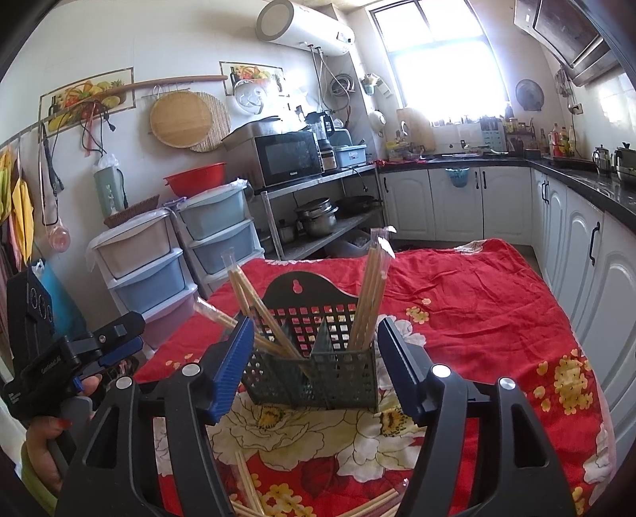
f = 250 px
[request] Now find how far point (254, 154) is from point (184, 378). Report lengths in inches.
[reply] About 45.7 inches
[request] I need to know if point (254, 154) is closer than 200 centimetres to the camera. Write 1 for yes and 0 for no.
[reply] 1
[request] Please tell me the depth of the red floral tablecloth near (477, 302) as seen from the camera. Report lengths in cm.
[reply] About 35.2 centimetres
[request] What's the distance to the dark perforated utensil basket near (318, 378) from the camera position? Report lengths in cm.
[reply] About 24.1 centimetres
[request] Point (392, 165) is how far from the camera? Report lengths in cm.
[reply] About 179.4 centimetres
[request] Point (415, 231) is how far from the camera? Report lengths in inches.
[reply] About 76.2 inches
